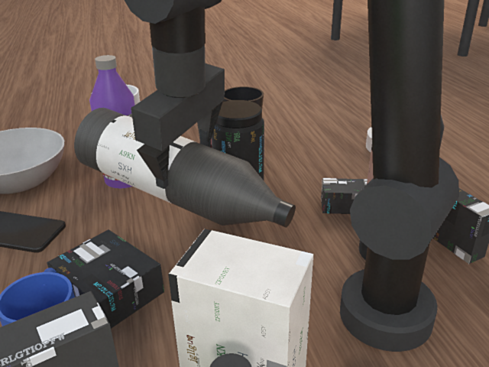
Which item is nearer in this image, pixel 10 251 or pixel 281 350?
pixel 281 350

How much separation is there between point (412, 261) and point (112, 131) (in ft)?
1.347

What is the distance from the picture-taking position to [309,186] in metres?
0.809

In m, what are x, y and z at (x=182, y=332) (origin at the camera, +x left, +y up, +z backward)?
(0.051, -0.122, -0.410)

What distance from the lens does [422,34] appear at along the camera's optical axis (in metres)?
0.385

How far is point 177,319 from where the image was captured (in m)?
0.404

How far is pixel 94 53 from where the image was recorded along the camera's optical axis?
1.478 m

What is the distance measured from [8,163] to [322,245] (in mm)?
568

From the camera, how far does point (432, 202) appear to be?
0.440 metres

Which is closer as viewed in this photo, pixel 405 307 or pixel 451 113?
pixel 405 307

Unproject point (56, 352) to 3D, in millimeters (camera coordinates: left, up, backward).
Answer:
(123, -110, -326)

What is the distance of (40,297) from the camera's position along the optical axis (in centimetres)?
51.2

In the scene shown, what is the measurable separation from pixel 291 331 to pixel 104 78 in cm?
51.4

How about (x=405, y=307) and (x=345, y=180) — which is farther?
(x=345, y=180)

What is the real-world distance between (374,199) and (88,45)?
1338mm

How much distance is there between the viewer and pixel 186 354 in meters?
0.423

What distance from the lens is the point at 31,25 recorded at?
1799 mm
